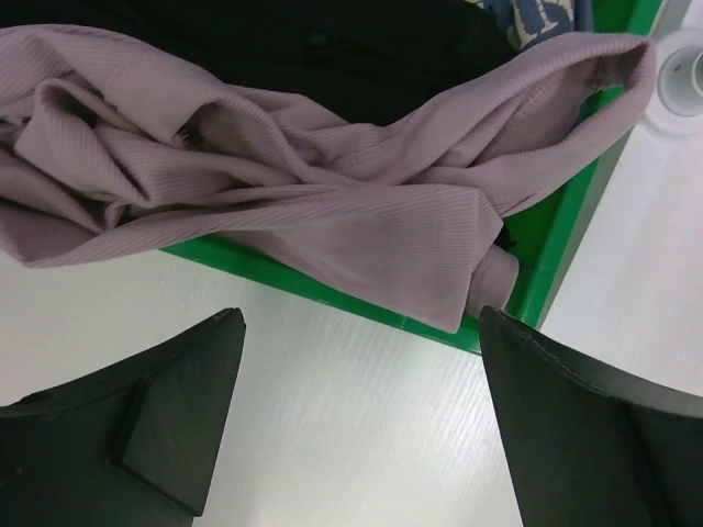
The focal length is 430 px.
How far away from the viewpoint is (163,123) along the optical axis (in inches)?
5.48

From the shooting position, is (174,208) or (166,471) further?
(174,208)

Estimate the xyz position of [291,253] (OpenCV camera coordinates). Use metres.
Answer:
(-0.029, -0.005, 0.192)

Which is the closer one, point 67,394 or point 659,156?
point 67,394

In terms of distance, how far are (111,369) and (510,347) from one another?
0.10 meters

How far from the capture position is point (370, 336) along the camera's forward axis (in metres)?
0.27

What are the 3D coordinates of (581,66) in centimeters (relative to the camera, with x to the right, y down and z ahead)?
(8.8, -7.8, 16.6)

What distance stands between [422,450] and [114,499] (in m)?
0.24

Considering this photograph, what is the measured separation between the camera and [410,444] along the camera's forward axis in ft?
0.92

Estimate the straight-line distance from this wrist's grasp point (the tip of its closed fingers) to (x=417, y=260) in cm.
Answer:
3.6

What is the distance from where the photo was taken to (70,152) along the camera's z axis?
138mm

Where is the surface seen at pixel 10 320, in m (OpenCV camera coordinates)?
(-0.220, 0.035, 0.269)

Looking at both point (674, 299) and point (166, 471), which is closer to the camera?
point (166, 471)

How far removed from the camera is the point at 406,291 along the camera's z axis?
179 millimetres

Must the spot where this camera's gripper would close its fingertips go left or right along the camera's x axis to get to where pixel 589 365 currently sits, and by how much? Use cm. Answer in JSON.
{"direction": "right", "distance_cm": 5.0}

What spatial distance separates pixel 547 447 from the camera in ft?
0.31

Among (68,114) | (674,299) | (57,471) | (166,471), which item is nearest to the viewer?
(57,471)

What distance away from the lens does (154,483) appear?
88mm

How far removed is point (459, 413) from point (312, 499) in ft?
0.37

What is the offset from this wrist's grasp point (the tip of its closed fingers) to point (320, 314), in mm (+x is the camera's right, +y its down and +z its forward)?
(-24, 12, 120)

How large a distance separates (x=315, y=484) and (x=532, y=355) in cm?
23.0

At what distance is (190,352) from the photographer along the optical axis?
4.17 inches

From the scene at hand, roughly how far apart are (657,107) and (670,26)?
0.05 metres

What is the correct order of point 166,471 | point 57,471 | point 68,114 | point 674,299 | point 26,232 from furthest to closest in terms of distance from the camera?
point 674,299, point 26,232, point 68,114, point 166,471, point 57,471

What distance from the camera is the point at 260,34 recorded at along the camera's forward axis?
162 mm

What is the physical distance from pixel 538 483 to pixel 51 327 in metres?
0.29

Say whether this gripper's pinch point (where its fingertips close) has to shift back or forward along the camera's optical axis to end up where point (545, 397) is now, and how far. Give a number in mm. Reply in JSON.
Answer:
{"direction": "back", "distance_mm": 53}
